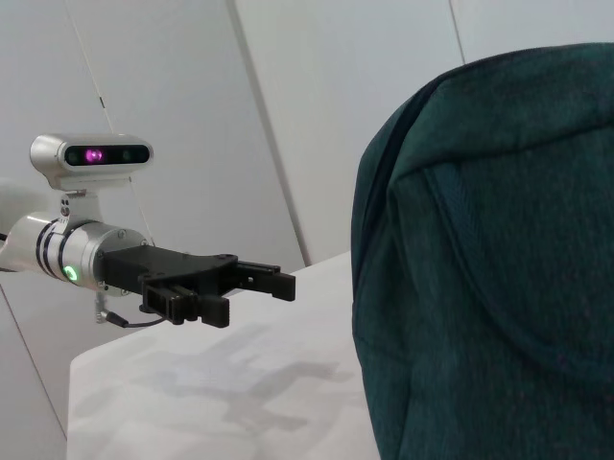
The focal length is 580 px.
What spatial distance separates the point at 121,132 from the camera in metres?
1.333

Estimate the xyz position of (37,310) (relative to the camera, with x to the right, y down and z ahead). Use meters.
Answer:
(-0.644, 0.186, 1.372)

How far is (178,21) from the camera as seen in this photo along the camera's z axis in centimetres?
130.8

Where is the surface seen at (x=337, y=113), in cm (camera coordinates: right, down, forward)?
(4.2, -21.0, 103.0)

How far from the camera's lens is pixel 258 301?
74.4cm

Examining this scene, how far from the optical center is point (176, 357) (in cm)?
62.9

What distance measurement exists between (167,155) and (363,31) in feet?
2.168

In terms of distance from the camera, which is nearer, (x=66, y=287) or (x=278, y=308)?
(x=278, y=308)

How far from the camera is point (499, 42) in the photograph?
2.141ft

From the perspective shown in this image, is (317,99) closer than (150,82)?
Yes

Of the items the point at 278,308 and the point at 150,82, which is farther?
the point at 150,82

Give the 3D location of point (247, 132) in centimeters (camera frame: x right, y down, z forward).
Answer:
(-15.7, -23.8, 139.0)

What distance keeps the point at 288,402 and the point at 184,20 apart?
1.078m

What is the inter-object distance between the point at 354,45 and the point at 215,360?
0.546m

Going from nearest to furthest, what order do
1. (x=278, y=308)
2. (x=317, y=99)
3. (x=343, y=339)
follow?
(x=343, y=339) → (x=278, y=308) → (x=317, y=99)

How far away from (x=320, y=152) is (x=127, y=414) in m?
0.736

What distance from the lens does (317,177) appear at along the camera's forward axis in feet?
4.016

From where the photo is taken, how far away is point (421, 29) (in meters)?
0.749

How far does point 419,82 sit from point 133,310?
94.5cm

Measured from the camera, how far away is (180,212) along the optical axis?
1.400 meters

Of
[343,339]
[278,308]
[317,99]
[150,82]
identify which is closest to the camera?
[343,339]

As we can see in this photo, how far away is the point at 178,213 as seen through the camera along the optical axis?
4.593 feet

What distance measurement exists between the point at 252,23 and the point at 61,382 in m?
0.954
